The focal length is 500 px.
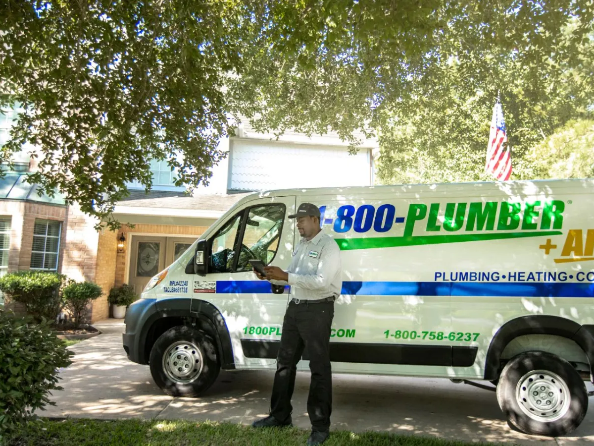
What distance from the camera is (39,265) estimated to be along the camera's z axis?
12398 mm

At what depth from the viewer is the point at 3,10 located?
5678 millimetres

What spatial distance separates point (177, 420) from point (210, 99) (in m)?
3.97

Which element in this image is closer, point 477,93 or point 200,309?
point 200,309

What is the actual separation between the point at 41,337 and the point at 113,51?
384cm

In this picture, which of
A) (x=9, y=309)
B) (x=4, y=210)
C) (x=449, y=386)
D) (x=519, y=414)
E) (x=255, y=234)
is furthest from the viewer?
(x=4, y=210)

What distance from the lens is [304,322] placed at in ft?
14.8

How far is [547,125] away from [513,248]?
12255 millimetres

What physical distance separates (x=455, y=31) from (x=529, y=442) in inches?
300

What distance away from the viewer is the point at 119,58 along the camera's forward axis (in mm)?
7319

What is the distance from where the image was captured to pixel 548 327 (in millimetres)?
4875

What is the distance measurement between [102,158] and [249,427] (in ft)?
13.4

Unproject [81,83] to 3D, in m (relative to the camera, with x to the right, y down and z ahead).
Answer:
(-2.68, -1.74, 6.19)

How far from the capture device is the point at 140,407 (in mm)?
5395

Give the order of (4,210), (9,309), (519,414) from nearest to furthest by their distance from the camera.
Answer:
(9,309) < (519,414) < (4,210)

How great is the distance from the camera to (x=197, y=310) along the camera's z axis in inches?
226

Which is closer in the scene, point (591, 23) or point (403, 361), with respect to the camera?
point (403, 361)

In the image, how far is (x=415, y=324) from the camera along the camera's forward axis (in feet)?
17.0

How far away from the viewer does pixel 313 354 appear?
4455 millimetres

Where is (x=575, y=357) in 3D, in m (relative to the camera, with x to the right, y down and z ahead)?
(2.79, 1.34, 5.05)

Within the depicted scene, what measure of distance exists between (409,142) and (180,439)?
12347 millimetres

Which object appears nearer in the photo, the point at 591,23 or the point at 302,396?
the point at 302,396

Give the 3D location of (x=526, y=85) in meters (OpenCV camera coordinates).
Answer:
(4.93, -2.95, 10.79)
